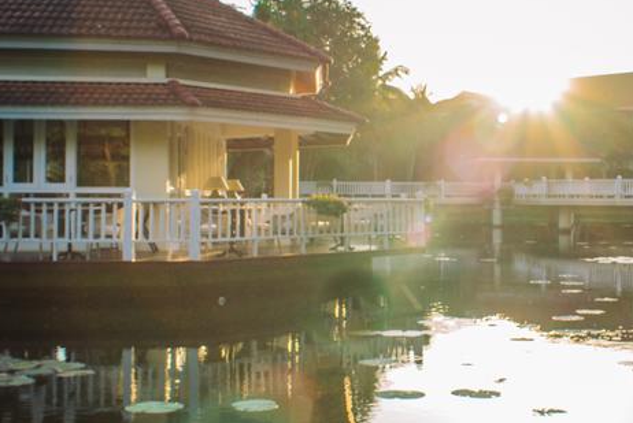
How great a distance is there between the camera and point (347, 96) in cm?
5414

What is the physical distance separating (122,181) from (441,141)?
37.9m

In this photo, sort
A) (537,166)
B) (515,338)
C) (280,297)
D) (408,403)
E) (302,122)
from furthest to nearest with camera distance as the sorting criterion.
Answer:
(537,166) > (302,122) > (280,297) > (515,338) > (408,403)

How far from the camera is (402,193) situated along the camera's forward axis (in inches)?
1799

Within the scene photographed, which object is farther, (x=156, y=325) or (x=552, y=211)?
(x=552, y=211)

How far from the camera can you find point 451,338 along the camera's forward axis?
13.6 metres

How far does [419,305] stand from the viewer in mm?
17466

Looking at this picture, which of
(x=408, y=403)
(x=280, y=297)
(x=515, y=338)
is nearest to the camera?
(x=408, y=403)

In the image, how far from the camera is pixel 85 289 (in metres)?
15.0

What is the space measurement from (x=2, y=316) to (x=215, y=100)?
5443 mm

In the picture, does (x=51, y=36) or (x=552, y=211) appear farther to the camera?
(x=552, y=211)

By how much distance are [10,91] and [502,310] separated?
30.9 ft

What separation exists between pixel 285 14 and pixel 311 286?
39607 millimetres

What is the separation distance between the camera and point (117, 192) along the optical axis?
57.7ft

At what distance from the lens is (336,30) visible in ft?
183

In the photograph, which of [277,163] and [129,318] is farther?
[277,163]

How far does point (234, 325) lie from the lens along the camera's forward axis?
1435 centimetres

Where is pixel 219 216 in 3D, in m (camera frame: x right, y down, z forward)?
(-1.54, 0.09, 16.17)

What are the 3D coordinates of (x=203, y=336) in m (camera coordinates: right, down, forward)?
(-1.50, 1.67, 13.50)

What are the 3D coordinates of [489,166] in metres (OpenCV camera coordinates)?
(9.01, -2.35, 50.30)

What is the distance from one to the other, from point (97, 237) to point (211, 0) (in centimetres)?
779

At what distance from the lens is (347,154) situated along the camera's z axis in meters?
53.8

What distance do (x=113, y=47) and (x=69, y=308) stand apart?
5.88 meters
